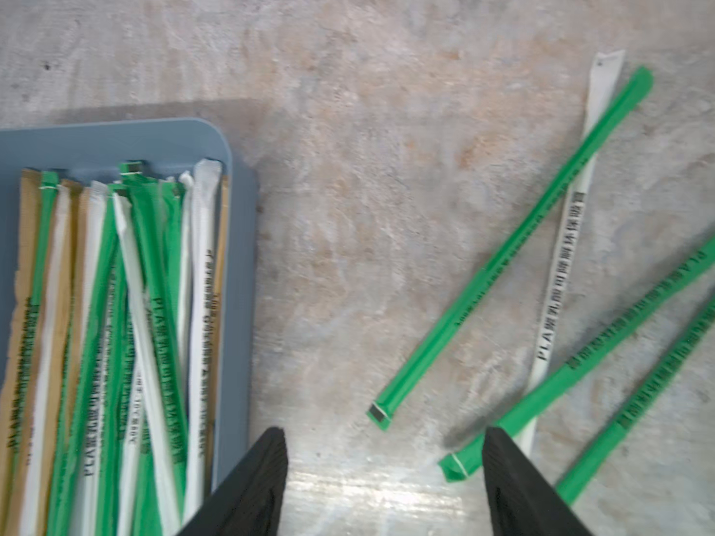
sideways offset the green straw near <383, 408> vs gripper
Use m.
0.006 m to the left
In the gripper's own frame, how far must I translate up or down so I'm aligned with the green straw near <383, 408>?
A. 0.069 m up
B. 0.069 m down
B. 0.069 m down
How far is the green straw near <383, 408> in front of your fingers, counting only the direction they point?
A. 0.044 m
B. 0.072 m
B. 0.072 m
